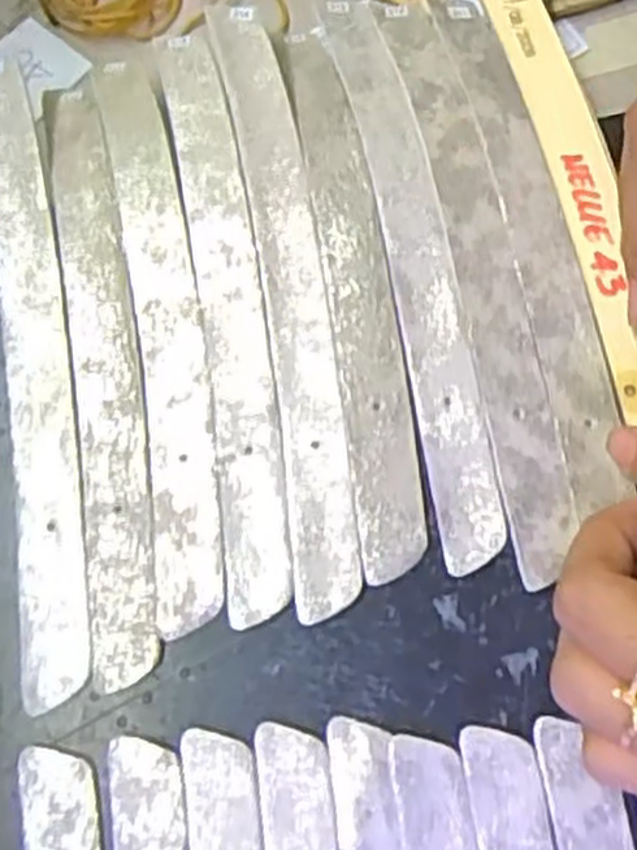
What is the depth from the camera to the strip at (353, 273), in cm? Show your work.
Edge pixels: (314, 33), (402, 577)
Real size across the view: about 16.9 cm
Size in the image = sqrt((402 - 314)^2 + (577 - 33)^2) = 551 px
Focal length: about 950 px
Distance from the camera = focal length * real size / size in the image = 950 * 16.9 / 551 = 29.1 cm
